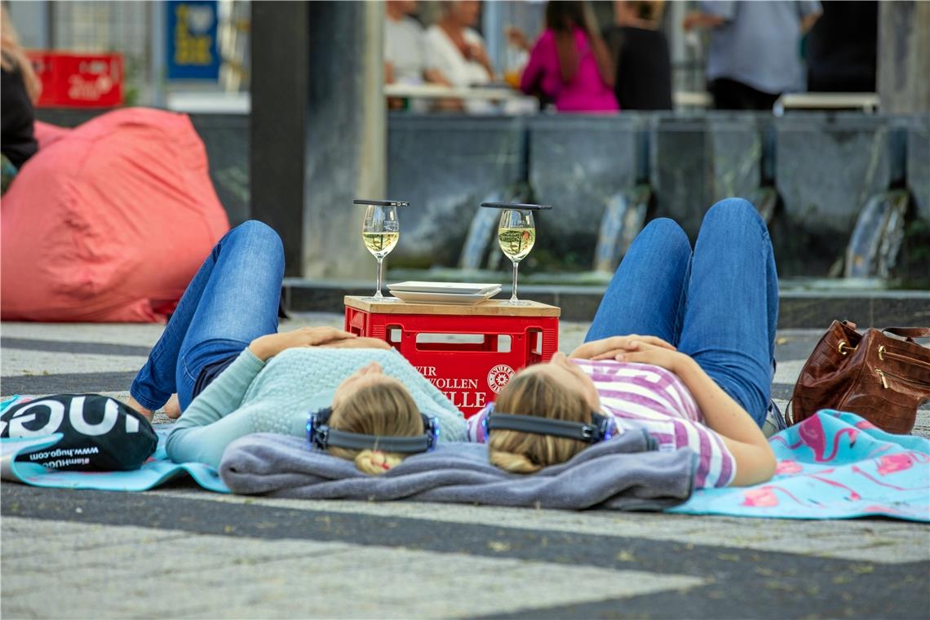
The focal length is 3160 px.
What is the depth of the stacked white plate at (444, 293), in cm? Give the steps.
Edges: (388, 290), (499, 292)
Real size ≈ 37.0 cm
Size in pixels = √((499 - 388)² + (292 - 290)²) = 111 px
Distance from the camera = focal length · real size / size in pixels = 3160 · 37.0 / 111 = 1053.3 cm
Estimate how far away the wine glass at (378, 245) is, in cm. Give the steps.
Edges: (378, 200), (374, 299)
Real size ≈ 34.2 cm
Size in pixels = √((378 - 374)² + (299 - 200)²) = 99 px
Distance from the camera = focal length · real size / size in pixels = 3160 · 34.2 / 99 = 1091.6 cm
